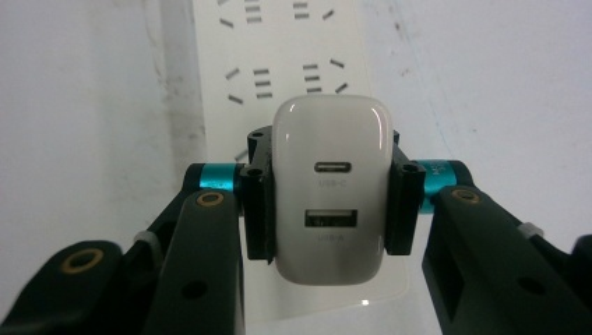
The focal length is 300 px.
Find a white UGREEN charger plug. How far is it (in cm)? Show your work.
Location: (331, 144)
Edge pixels: (333, 95), (333, 284)
Span in pixels = 284 − 95 = 189 px
Physical span ≈ 5.9 cm
Depth = focal length × physical span / span in pixels = 300 × 5.9 / 189 = 9.4 cm
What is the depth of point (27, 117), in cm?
16.9
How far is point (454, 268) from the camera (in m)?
0.07
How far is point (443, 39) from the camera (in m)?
0.20
